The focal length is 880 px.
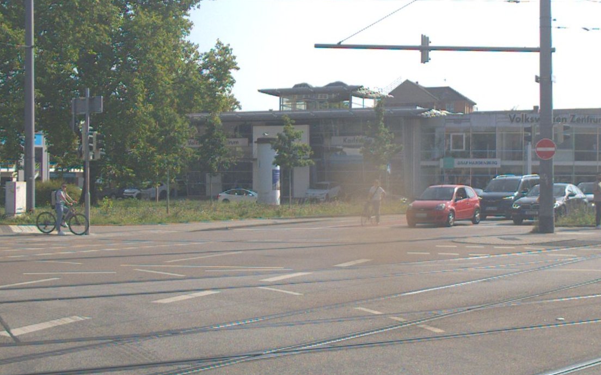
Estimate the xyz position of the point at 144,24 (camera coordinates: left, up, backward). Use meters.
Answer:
(8.56, 8.56, -47.97)

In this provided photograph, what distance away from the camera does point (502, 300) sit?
11511 mm

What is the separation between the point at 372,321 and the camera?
960cm

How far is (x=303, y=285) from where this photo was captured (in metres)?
12.9

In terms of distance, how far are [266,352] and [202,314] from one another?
237 cm

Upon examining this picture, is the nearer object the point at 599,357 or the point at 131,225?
the point at 599,357

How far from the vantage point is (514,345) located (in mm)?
8203

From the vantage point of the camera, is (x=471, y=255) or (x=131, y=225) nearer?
(x=471, y=255)

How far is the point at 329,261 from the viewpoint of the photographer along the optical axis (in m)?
16.7

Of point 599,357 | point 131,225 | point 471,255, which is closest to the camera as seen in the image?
point 599,357

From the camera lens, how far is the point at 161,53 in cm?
4956

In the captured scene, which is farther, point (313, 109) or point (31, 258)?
point (313, 109)

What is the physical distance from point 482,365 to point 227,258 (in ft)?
33.0

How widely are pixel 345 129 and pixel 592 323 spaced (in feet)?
223

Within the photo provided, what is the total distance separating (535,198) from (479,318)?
17608 millimetres

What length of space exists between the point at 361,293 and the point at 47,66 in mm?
36430

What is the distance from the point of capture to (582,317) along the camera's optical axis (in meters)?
9.99

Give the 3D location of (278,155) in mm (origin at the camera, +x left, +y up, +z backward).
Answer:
(1152, 1613, -46784)

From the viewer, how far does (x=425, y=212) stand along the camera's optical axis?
31433 mm

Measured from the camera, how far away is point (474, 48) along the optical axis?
27.8m

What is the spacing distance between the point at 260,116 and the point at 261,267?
62.8 meters

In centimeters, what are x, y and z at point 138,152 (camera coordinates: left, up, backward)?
(1029, 213, -5567)

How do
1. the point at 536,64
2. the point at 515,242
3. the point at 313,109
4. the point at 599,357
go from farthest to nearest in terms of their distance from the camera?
the point at 313,109
the point at 536,64
the point at 515,242
the point at 599,357
